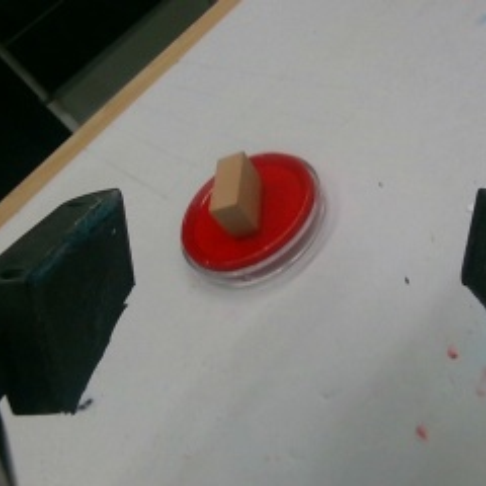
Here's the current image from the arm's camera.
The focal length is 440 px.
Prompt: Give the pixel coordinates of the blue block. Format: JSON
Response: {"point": null}

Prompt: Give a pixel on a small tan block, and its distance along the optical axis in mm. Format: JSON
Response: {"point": [237, 191], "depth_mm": 200}

